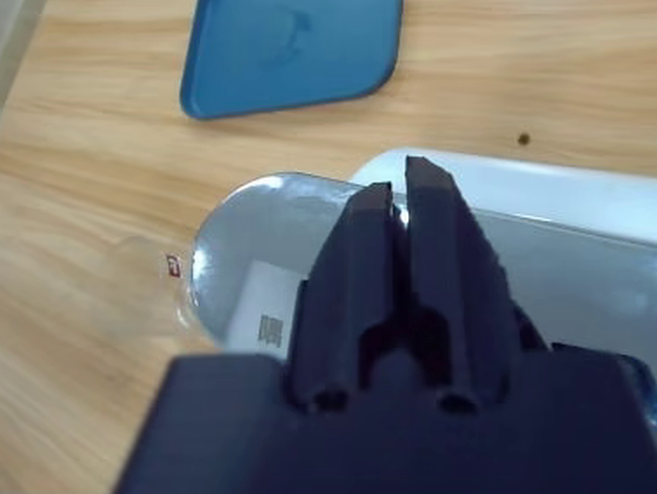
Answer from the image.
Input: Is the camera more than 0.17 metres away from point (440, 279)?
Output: No.
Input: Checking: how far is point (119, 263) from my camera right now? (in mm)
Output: The camera is 532 millimetres from point (119, 263).
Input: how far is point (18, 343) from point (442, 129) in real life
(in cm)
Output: It comes to 50.3 centimetres.
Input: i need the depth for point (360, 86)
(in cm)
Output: Close to 41.5 centimetres.
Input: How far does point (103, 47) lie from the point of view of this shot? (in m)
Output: 0.639 metres.
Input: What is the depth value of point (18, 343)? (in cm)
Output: I'd estimate 59.4 centimetres.
